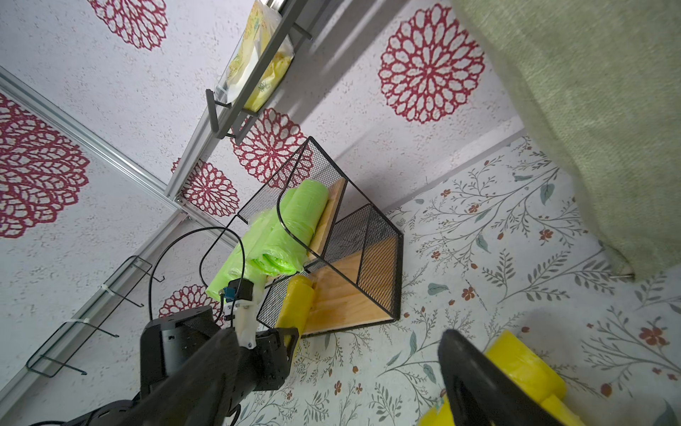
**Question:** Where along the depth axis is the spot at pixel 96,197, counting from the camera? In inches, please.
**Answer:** 25.2 inches

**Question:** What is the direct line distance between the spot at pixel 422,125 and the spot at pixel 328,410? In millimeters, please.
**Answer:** 493 millimeters

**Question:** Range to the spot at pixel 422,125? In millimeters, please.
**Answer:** 480 millimeters

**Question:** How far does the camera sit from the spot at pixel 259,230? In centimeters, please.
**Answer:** 41.3 centimeters

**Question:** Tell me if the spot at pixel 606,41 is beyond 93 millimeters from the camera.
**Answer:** Yes

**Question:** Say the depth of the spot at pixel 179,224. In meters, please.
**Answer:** 0.748 meters

